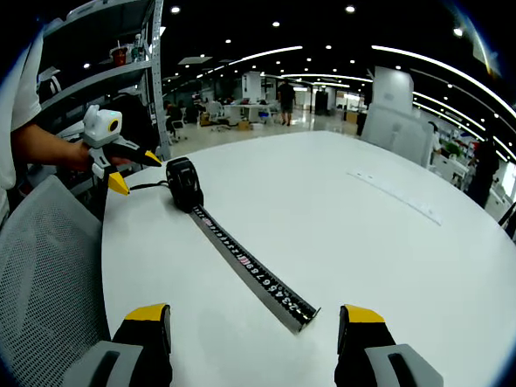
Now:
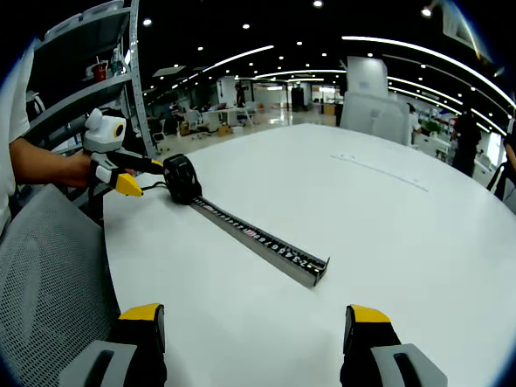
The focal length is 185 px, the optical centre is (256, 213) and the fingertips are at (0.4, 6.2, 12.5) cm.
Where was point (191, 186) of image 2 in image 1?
[193, 193]
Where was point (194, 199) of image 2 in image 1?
[194, 208]
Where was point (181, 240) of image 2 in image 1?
[173, 252]
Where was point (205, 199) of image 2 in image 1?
[205, 210]
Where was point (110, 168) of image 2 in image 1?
[103, 166]
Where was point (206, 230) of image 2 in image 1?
[200, 246]
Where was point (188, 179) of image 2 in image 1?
[189, 186]
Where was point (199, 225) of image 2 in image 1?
[195, 237]
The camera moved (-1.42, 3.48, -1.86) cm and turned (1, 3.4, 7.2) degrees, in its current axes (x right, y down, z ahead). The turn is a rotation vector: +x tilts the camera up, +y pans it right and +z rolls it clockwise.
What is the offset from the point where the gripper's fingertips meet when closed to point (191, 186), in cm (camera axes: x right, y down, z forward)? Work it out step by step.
Same point in image 1: (193, 193)
Lens distortion: small
Corrected for the turn = (193, 193) rotated by (-1, -3.4, -7.2) degrees = (179, 205)
Disparity in y = 205 − 186 = 19 px
Pixels from centre = 205 − 213 = -8 px
Depth = (focal length × move down − pixels from centre × move ahead) ÷ disparity = (185 × 3.48 − (-8) × (-1.86)) ÷ 19 = (643.8 − 14.88) ÷ 19 = 628.92 ÷ 19 = 33.1 cm
Right of the camera ≈ -12.2 cm
Down from the camera ≈ -5.0 cm
Offset = (right, down, depth) − fingertips = (-12.2, -5.0, 33.1) − (0.4, 6.2, 12.5) = (-12.6, -11.2, 20.6) cm
Between the fingers? no
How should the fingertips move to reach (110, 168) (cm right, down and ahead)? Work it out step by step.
Same point in image 1: (103, 166)
Lens distortion: too large to triangulate
Depth by eye ≈ 20.1 cm
Right of the camera ≈ -21.2 cm
Down from the camera ≈ -6.5 cm
Offset = (right, down, depth) − fingertips = (-21.2, -6.5, 20.1) − (0.4, 6.2, 12.5) = (-21.6, -12.7, 7.6) cm
Between the fingers? no
